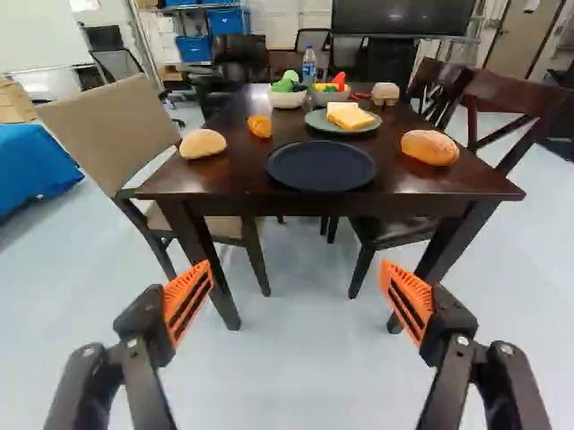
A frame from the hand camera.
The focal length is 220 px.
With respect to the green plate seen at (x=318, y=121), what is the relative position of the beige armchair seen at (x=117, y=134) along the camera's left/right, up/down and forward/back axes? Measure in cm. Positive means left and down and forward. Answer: (67.7, 5.2, -2.4)
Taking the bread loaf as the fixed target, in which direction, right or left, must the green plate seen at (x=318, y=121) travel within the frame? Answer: right
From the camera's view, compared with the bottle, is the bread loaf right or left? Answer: right
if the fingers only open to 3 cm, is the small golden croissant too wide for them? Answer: yep
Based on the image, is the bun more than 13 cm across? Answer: nope
